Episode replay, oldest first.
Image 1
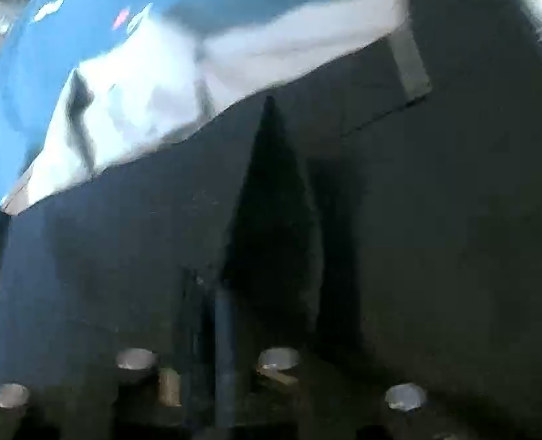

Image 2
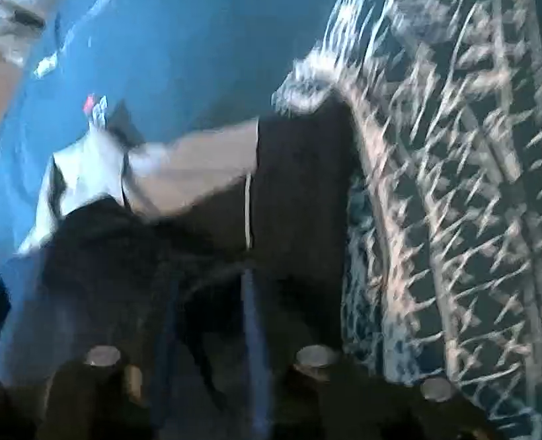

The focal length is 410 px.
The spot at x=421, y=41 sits 5.3 inches from the camera.
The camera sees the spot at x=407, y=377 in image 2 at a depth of 4.8 inches.
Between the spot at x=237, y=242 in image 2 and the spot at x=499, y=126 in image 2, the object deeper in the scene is the spot at x=237, y=242 in image 2.
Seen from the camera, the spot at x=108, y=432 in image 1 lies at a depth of 2.4 inches.
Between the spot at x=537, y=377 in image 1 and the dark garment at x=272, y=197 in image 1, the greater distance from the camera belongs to the dark garment at x=272, y=197 in image 1.
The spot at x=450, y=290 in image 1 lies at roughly 4.9 inches from the camera.
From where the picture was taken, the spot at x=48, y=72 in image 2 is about 25.0 inches away.
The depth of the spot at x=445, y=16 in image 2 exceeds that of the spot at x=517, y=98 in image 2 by 0.8 inches.
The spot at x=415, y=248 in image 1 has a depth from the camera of 5.3 inches.
